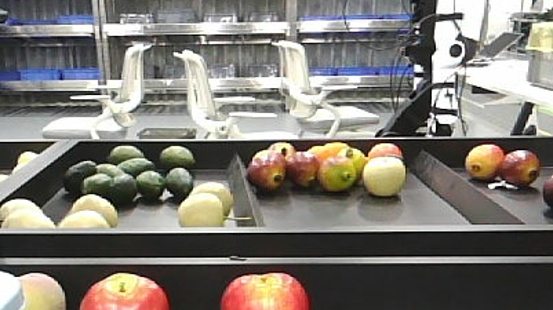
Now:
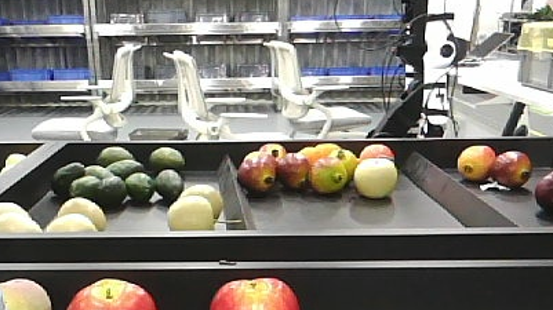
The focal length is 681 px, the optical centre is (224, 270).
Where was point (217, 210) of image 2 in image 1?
[227, 207]
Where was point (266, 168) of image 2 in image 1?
[276, 167]
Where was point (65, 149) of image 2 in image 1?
[77, 147]
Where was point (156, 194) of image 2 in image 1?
[166, 192]
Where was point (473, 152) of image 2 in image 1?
[481, 151]
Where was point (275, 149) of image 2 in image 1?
[284, 148]
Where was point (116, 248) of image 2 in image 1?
[128, 244]
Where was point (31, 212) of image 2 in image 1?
[44, 209]
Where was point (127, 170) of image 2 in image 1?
[138, 168]
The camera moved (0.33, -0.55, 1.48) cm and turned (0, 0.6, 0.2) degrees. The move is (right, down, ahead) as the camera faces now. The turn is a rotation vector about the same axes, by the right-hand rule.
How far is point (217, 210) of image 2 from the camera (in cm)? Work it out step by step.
Match in image 1: (227, 207)
Lens distortion: small
Without the rotation = (227, 207) rotated by (0, -0.6, -0.2) degrees = (220, 207)
Shift in x = 220 − 217 = 3 px, too small to triangulate
Depth by eye ≈ 113.5 cm
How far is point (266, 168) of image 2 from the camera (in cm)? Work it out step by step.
Match in image 1: (276, 167)
Lens distortion: small
Without the rotation = (276, 167) rotated by (0, -0.6, -0.2) degrees = (268, 167)
Shift in x = 268 − 266 = 2 px, too small to triangulate
Depth by eye ≈ 136.9 cm
